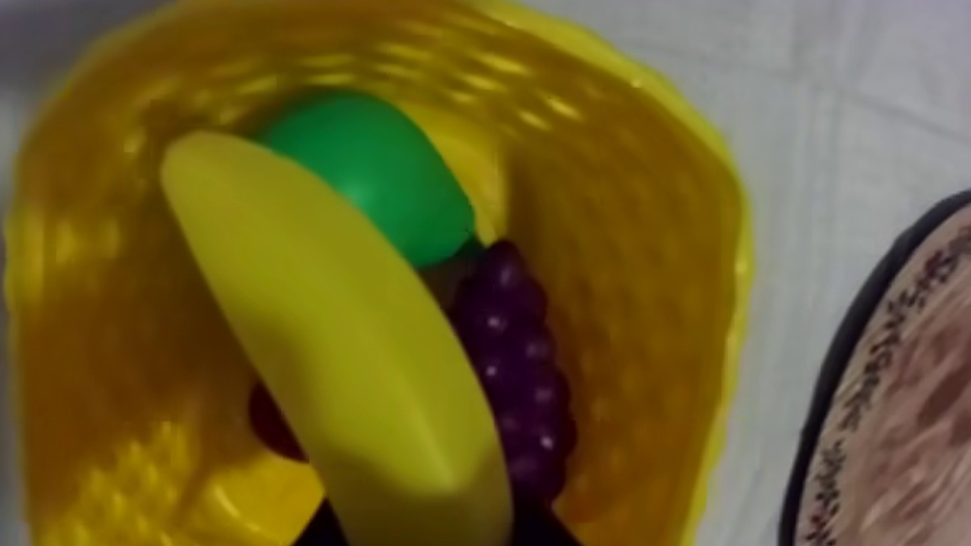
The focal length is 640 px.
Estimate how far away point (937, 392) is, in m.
0.28
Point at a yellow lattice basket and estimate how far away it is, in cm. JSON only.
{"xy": [644, 310], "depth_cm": 19.0}
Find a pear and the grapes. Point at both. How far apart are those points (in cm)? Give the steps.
Pear: pixel (363, 167), depth ≈ 19.2 cm
Grapes: pixel (521, 364), depth ≈ 19.8 cm
Gap in the image plane ≈ 7.8 cm
Depth gap = 19.8 - 19.2 = 0.6 cm
Distance = √(gap in the image plane² + depth gap²) = √(7.8² + 0.6²) = 7.8 cm
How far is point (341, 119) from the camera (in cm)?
19.2
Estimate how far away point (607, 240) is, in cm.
20.0
